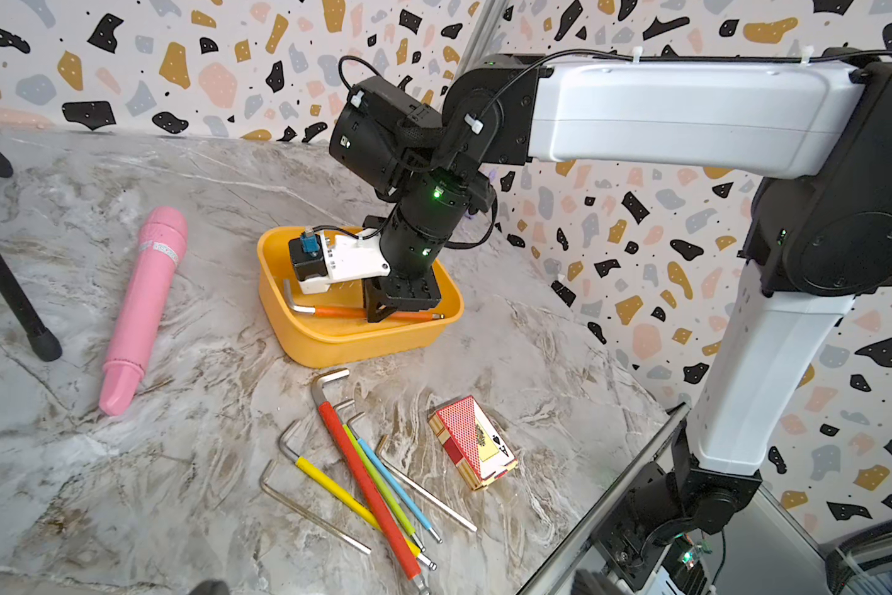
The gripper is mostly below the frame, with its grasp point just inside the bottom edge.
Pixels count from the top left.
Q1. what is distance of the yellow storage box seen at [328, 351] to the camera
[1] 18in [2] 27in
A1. 1

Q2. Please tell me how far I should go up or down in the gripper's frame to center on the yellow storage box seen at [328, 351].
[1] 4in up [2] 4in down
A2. 2

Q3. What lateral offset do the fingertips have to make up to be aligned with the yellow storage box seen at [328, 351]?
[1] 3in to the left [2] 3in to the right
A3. 1

